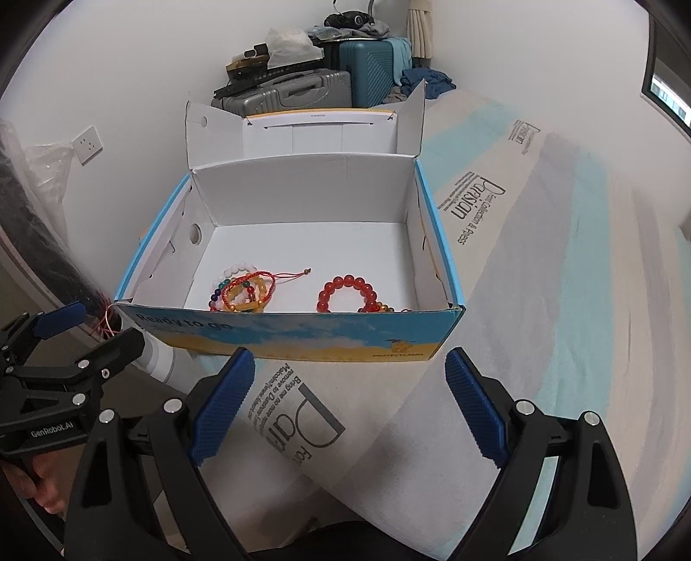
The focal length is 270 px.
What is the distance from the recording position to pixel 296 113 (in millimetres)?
482

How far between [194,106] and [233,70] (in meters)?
0.536

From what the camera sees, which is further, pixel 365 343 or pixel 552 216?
pixel 552 216

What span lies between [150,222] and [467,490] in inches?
42.15

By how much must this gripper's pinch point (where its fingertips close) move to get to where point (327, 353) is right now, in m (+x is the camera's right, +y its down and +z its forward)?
(-0.026, 0.036, 0.129)

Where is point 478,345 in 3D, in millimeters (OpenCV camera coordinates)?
(153, 78, 289)

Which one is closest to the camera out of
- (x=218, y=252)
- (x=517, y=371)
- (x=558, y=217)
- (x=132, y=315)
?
(x=132, y=315)

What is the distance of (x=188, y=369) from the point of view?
2.641 ft

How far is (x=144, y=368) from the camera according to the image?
0.716 m

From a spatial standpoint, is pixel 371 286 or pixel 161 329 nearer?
pixel 161 329

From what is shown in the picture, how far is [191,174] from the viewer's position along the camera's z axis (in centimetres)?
32.3

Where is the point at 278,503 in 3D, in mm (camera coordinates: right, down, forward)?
(-221, 668, 563)

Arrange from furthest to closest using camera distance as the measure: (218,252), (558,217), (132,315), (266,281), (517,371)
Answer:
1. (558,217)
2. (218,252)
3. (266,281)
4. (517,371)
5. (132,315)

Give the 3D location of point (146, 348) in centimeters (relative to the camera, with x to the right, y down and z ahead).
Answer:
(-75.7, 24.9, 73.9)

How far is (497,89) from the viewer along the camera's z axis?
2.633ft

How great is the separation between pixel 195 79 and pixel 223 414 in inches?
38.10

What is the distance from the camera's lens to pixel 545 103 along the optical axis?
690 millimetres

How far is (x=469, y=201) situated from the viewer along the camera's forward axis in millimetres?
469

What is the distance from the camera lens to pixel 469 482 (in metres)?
0.198

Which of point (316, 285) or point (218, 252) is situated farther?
point (218, 252)

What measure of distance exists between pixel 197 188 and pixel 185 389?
0.771 meters

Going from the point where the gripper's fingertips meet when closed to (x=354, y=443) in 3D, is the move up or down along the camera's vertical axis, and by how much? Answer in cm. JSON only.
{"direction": "down", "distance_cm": 12.8}

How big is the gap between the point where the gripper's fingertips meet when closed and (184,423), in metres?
0.087

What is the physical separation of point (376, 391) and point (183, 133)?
0.929m

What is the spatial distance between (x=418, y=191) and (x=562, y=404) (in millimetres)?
339

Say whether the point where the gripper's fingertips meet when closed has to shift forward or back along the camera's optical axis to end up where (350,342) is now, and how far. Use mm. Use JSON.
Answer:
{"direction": "forward", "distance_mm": 105}

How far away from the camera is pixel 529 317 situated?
0.311 meters
